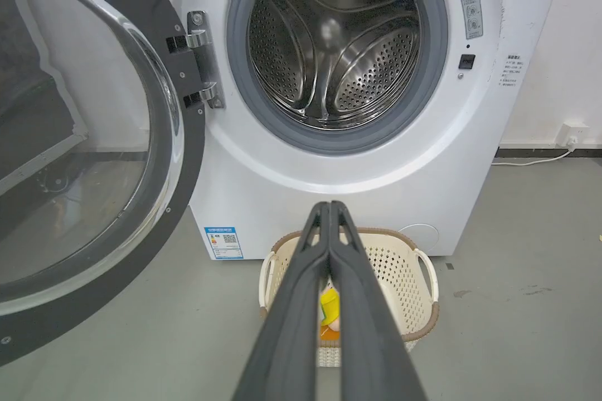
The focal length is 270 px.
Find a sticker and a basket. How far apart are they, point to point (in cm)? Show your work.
Sticker: at (223, 240), depth ~ 63.1 cm
Basket: at (394, 254), depth ~ 59.6 cm
Offset across the image ~ 39.1 cm
Depth offset = 63.1 - 59.6 = 3.5 cm
Total distance = sqrt(offset across the image**2 + depth offset**2) = sqrt(39.1**2 + 3.5**2) = 39.3 cm
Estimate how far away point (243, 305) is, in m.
0.611
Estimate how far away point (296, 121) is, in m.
0.507
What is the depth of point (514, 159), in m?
1.134
